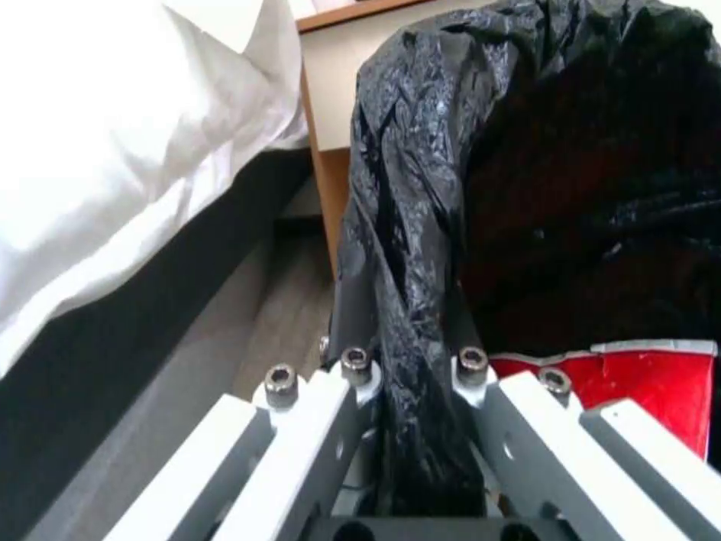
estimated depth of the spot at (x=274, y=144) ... 62.8 centimeters
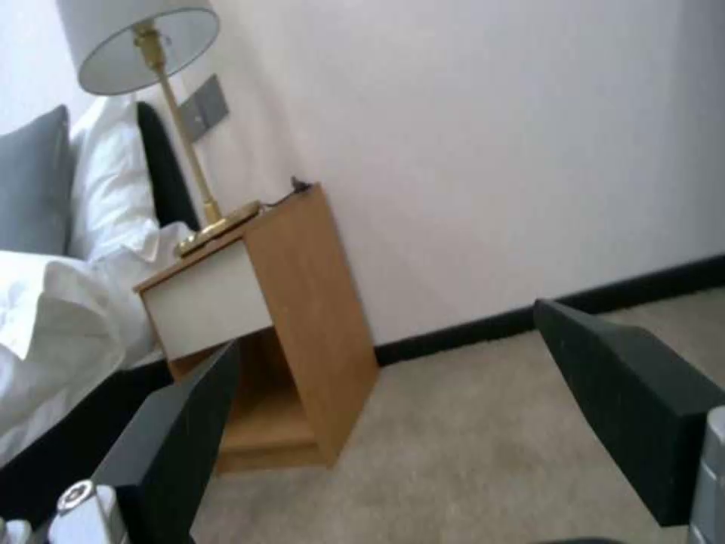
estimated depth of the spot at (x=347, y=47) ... 86.2 centimeters
